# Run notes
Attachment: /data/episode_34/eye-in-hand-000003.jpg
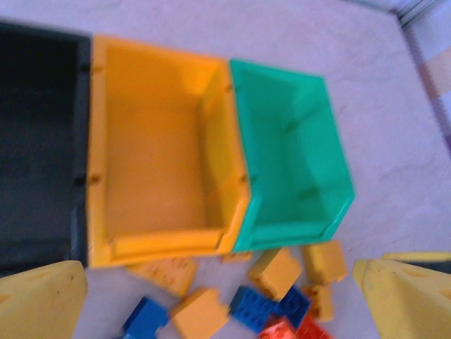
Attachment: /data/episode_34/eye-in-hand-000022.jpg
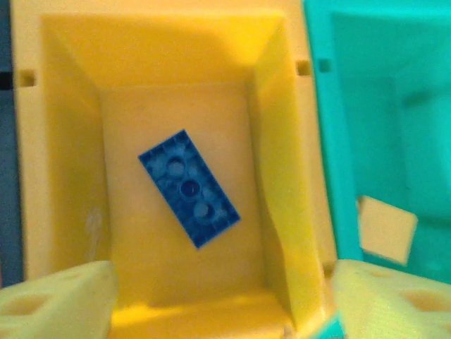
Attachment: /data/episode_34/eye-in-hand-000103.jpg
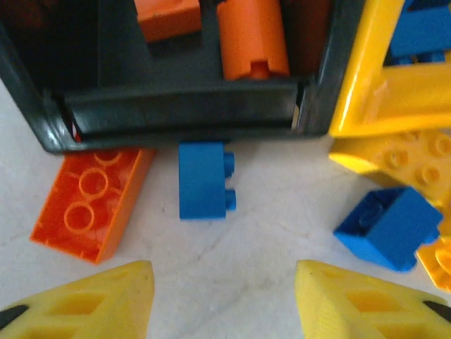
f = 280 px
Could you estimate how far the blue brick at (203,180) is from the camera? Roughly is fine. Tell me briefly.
Close to 0.11 m.
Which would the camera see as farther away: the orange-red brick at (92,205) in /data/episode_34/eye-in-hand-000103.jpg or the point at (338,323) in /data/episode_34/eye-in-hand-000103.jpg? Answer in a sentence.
That would be the orange-red brick at (92,205) in /data/episode_34/eye-in-hand-000103.jpg.
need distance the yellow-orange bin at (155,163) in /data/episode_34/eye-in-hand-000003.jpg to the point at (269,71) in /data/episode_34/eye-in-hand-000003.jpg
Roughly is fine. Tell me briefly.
About 0.15 m, straight-line.
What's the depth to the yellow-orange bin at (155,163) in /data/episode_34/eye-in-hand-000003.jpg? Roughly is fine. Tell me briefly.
Depth: 0.29 m.
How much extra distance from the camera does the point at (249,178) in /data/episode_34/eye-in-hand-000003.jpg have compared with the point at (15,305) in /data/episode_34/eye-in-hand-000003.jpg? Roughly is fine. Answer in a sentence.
It's 0.17 m farther away.
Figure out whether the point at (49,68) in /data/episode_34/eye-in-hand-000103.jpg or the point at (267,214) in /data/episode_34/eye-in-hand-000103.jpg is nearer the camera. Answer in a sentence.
Pretty sure it's the point at (49,68) in /data/episode_34/eye-in-hand-000103.jpg.
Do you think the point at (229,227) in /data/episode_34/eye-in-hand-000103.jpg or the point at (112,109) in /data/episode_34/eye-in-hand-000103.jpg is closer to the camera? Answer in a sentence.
The point at (112,109) in /data/episode_34/eye-in-hand-000103.jpg is closer.
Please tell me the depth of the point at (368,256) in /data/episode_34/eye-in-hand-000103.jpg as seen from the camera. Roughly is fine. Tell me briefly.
Maybe 0.13 m.
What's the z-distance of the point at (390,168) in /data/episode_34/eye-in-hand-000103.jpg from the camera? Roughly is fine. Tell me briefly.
Looks like 0.13 m.
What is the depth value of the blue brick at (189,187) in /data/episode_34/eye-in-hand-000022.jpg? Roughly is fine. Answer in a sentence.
The camera is 0.16 m from the blue brick at (189,187) in /data/episode_34/eye-in-hand-000022.jpg.
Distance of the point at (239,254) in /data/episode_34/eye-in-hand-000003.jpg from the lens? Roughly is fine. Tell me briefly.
0.28 m from the camera.
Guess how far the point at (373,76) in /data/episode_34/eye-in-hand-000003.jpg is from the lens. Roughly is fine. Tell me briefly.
Estimated at 0.50 m.
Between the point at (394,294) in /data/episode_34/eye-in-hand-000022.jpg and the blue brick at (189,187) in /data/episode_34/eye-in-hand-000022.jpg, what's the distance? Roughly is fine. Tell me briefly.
Estimated: 0.11 m.
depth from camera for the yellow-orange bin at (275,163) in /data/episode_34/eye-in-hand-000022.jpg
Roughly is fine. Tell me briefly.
Roughly 0.15 m from the viewpoint.
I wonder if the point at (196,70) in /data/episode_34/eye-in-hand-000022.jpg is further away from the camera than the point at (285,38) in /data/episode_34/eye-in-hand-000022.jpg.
yes
